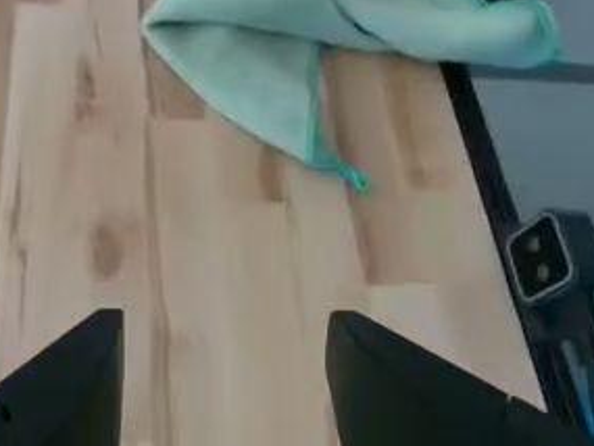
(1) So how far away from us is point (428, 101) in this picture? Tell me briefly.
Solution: Maybe 51.2 centimetres.
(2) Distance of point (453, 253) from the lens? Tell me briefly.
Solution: Depth: 45.1 centimetres.
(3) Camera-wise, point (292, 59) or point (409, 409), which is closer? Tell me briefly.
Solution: Point (409, 409) is nearer.
